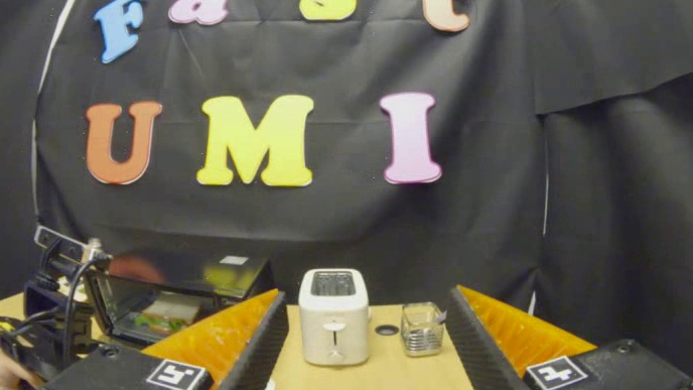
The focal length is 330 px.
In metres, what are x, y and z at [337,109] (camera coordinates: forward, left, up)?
(0.972, 0.027, 0.299)

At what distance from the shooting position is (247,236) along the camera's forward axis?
97.4cm

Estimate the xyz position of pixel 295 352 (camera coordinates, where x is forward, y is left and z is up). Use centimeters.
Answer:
(58.0, 10.3, -36.0)

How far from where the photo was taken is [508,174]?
960 millimetres

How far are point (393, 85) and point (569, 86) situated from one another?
1.837 ft

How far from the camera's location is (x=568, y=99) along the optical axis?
753mm

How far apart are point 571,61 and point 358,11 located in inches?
28.43

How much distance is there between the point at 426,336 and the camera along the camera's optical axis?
23.29 inches

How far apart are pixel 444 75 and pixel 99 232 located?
127.9 cm

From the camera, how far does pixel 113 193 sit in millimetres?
850

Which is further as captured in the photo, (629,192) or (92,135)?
(92,135)

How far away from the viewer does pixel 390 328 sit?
718 mm

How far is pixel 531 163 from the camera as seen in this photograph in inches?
36.98

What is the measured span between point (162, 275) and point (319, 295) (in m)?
0.31

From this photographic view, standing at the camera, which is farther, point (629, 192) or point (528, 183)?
point (528, 183)

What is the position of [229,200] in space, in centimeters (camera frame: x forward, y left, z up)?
(96.5, 36.4, -2.3)

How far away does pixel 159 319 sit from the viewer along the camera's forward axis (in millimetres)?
537

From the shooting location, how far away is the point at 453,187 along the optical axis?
0.99 m

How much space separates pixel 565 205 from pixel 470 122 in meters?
0.43

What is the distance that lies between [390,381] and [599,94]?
2.913 ft
